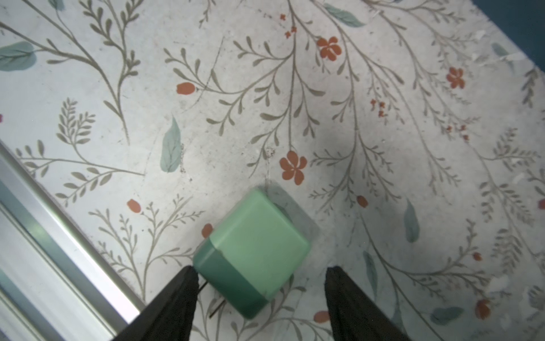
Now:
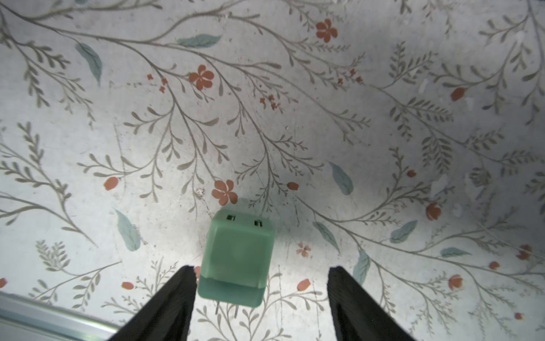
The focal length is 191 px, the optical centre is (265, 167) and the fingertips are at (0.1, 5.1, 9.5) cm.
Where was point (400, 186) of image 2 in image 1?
[462, 263]
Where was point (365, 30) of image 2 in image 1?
[488, 99]
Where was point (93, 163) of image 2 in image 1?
[180, 58]
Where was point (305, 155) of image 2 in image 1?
[387, 178]
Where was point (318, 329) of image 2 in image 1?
out of view
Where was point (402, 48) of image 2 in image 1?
[513, 133]
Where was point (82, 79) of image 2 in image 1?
out of view
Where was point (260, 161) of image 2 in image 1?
[343, 157]
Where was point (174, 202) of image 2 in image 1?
[237, 146]
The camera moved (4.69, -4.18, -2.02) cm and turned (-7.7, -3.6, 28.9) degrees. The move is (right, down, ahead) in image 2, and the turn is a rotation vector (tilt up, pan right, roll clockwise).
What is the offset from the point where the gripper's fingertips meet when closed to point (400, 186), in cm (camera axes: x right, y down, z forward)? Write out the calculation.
In image 1: (462, 263)
Lens distortion: small
Without the rotation = (462, 263) rotated by (7.7, 3.6, -28.9) degrees = (501, 127)
Disparity in x = 501 - 400 = 101 px
Pixels from centre = 501 - 265 = 236 px
Depth = (focal length × move right - pixels from centre × move ahead) / disparity = (191 × 4.69 - 236 × (-2.02)) / 101 = (895.79 - (-476.72)) / 101 = 1372.51 / 101 = 13.6 cm
Right of the camera ≈ 9.7 cm
Down from the camera ≈ 1.2 cm
From the fingertips = (right, down, depth) - fingertips = (9.7, 1.2, 13.6) - (0.1, 5.1, 9.5) = (9.6, -3.9, 4.1) cm
Between the fingers? no
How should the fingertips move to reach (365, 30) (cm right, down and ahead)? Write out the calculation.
In image 1: (488, 99)
Lens distortion: small
Without the rotation = (488, 99) rotated by (7.7, 3.6, -28.9) degrees = (464, -62)
Disparity in x = 464 - 365 = 99 px
Pixels from centre = 464 - 265 = 199 px
Depth = (focal length × move right - pixels from centre × move ahead) / disparity = (191 × 4.69 - 199 × (-2.02)) / 99 = (895.79 - (-401.98)) / 99 = 1297.77 / 99 = 13.1 cm
Right of the camera ≈ 6.9 cm
Down from the camera ≈ -8.8 cm
From the fingertips = (right, down, depth) - fingertips = (6.9, -8.8, 13.1) - (0.1, 5.1, 9.5) = (6.8, -13.9, 3.6) cm
Between the fingers? no
